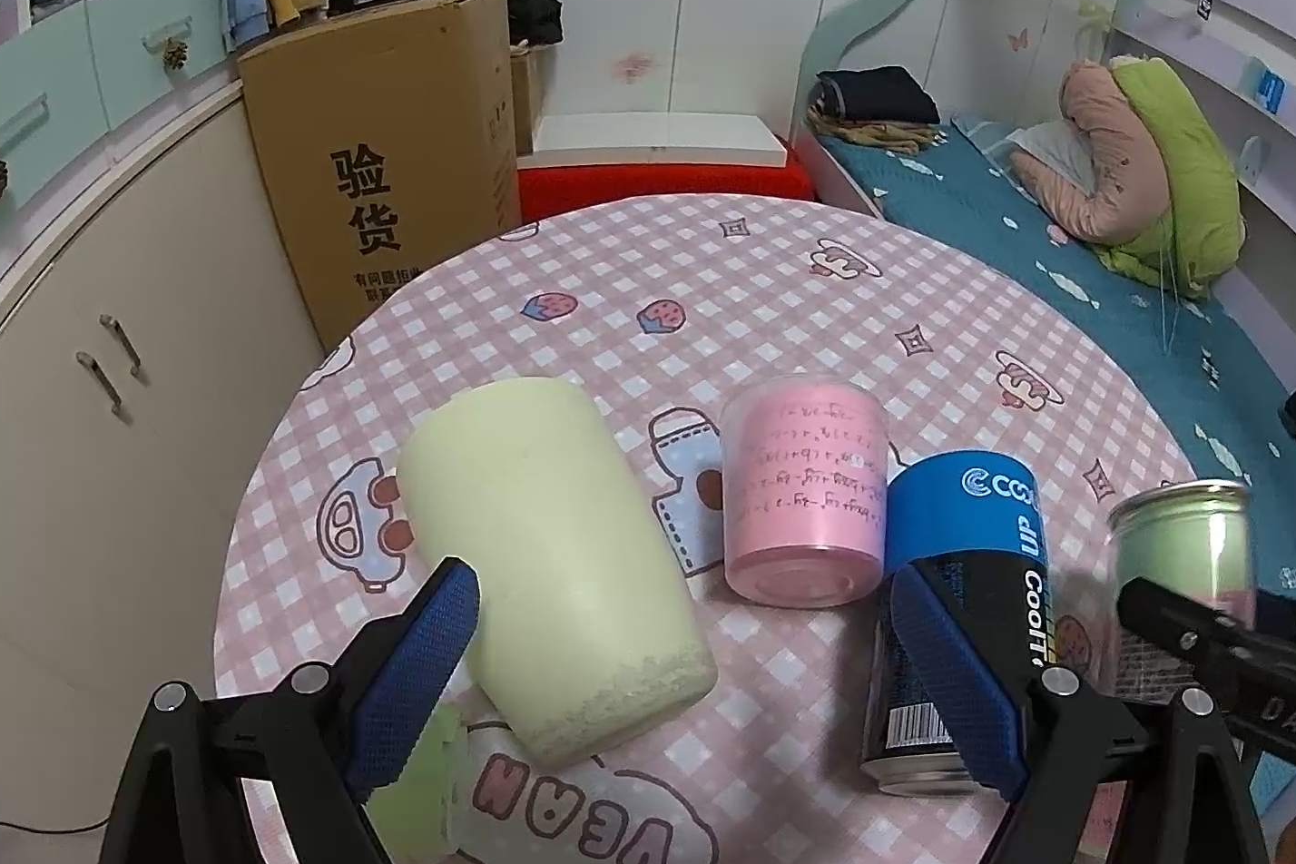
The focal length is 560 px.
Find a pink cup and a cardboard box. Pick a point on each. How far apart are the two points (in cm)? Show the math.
Pink cup: at (802, 438), depth ≈ 18.7 cm
Cardboard box: at (378, 115), depth ≈ 71.1 cm
Offset across the image ≈ 72.3 cm
Depth offset = 71.1 - 18.7 = 52.4 cm
Distance = √(offset across the image² + depth offset²) = √(72.3² + 52.4²) = 89.3 cm
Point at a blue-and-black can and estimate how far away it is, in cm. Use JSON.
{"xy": [964, 513], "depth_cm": 16.5}
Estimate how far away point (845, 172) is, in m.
1.224
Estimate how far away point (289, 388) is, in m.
0.915
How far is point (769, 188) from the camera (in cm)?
129.8
